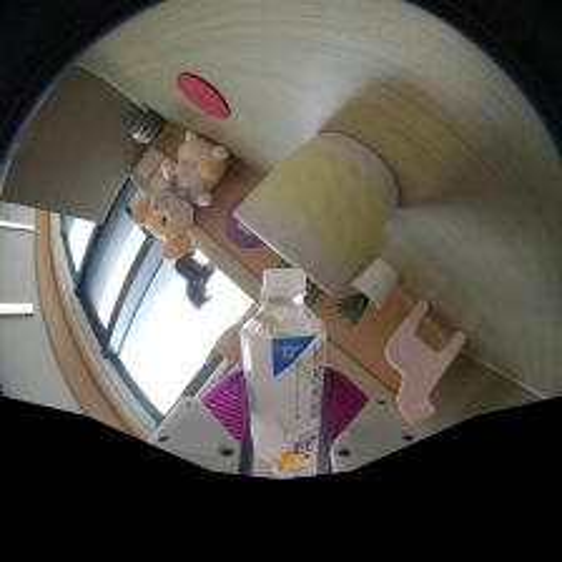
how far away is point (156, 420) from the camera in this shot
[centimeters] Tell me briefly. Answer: Point (156, 420) has a depth from the camera of 121 cm.
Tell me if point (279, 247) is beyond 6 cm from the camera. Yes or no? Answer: yes
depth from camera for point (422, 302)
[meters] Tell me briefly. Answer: Along the camera's viewing axis, point (422, 302) is 0.28 m out.
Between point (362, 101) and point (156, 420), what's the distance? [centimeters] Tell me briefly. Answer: Straight-line distance, point (362, 101) to point (156, 420): 191 cm.
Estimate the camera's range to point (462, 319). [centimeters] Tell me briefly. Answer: The depth of point (462, 319) is 20 cm.
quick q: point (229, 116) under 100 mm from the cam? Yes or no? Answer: no
